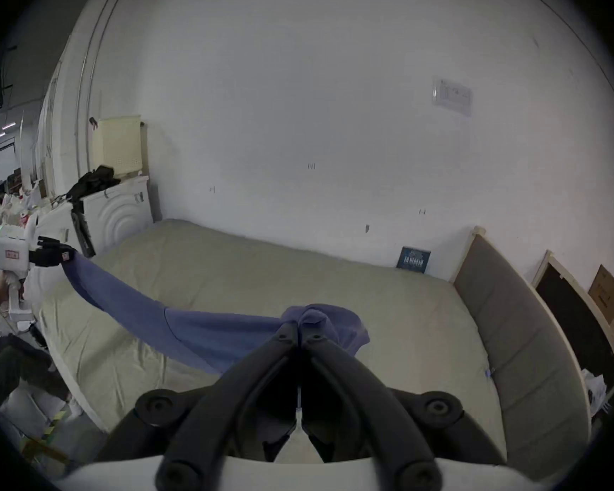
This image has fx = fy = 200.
Q1. whats closer to the camera the point at (x=231, y=398) or the point at (x=189, y=378)
Reply in plain English.
A1. Of the point at (x=231, y=398) and the point at (x=189, y=378), the one in front from the camera's view is the point at (x=231, y=398).

Q2. what depth is the point at (x=194, y=146) at
In mm, please. Reply in plain English.
A2. Looking through the camera, the point at (x=194, y=146) is about 1073 mm away.

Q3. Could you figure out which of the point at (x=340, y=266) and the point at (x=182, y=198) is farther away? Reply in plain English.
A3. Out of the point at (x=340, y=266) and the point at (x=182, y=198), the one further from the camera is the point at (x=182, y=198).

Q4. Judge whether the point at (x=163, y=161) lies more than 2000 mm away from the camera. Reply YES or NO.
A4. NO

Q5. From the point at (x=163, y=161), how far is the point at (x=340, y=266) in mm? Reply in plain English.
A5. Straight-line distance, the point at (x=163, y=161) to the point at (x=340, y=266): 1466 mm.

Q6. What distance separates the point at (x=210, y=246) from the camera in mm? Reply in plain English.
A6. From where the picture was taken, the point at (x=210, y=246) is about 1056 mm away.

